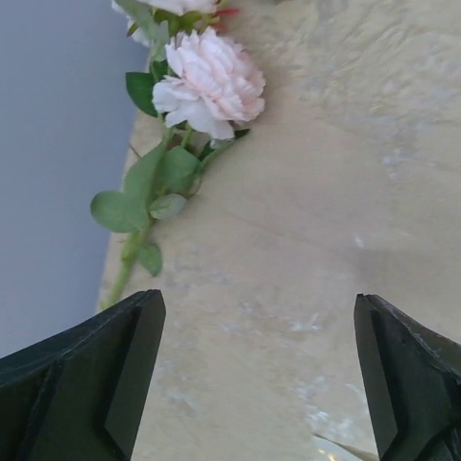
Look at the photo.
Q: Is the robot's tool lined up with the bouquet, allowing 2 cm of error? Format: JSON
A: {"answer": false}
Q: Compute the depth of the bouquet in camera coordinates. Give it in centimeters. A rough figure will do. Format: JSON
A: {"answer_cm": 25}
